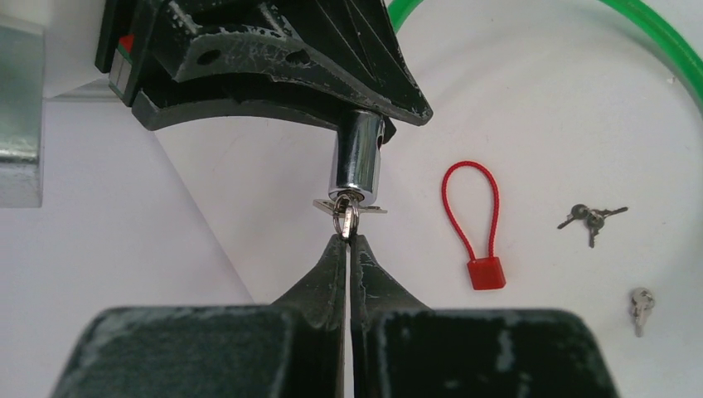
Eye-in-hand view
the spot at (544, 108) depth = 0.33 m
depth to the spot at (644, 196) = 0.31 m
camera distance the spot at (34, 297) minus the spot at (560, 296) = 0.10 m
camera range to the spot at (82, 124) = 0.63 m
depth of the spot at (585, 196) = 0.33 m
the spot at (46, 369) distance from lens = 0.43 m
